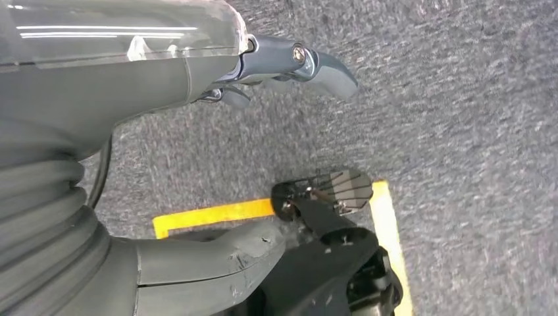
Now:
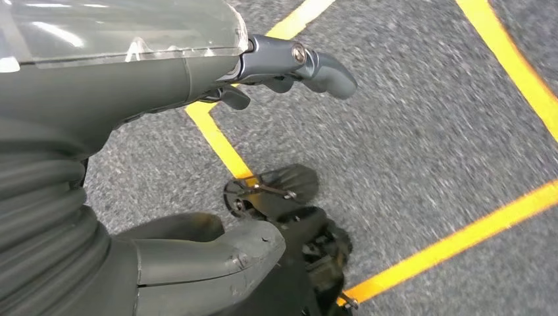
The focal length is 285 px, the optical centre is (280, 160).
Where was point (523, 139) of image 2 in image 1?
out of view
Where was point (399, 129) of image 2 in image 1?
[446, 177]
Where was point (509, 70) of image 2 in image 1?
out of view
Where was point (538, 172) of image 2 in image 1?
out of view
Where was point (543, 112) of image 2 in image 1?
out of view
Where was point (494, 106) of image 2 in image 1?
out of view
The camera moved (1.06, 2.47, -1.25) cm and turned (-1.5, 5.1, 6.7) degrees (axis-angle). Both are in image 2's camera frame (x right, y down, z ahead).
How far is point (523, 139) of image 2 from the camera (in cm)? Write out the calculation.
Same point in image 1: out of view, so can't triangulate
Depth ~ 27.8 cm
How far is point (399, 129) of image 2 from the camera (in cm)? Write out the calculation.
Same point in image 1: (446, 177)
Lens distortion: small
Corrected for the turn = (446, 177) rotated by (1.5, -5.1, -6.7) degrees = (414, 152)
Shift in y = 152 - 129 = 23 px
Pixels from centre = 152 - 160 = -8 px
Depth = (focal length * move down - pixels from centre * move ahead) / shift = (285 * 2.47 - (-8) * (-1.25)) / 23 = (703.95 - 10) / 23 = 693.95 / 23 = 30.2 cm
